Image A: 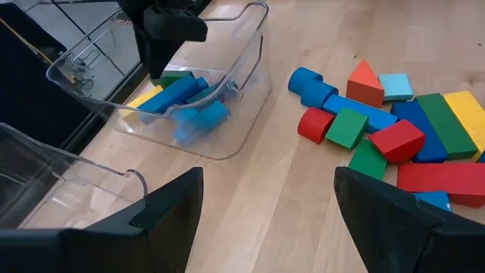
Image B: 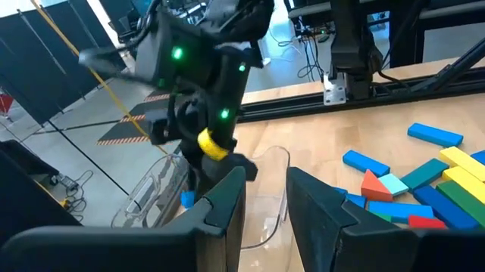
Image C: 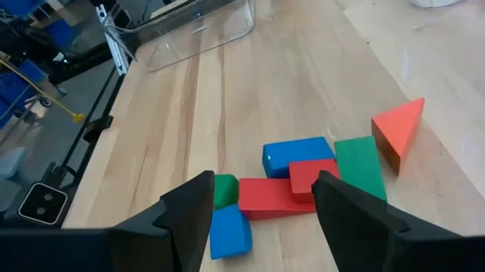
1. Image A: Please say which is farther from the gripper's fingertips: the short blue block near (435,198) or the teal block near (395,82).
the teal block
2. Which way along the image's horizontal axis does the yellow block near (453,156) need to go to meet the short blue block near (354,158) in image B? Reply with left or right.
left
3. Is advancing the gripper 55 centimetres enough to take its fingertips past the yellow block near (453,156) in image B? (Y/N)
Y
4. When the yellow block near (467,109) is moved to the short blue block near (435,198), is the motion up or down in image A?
down
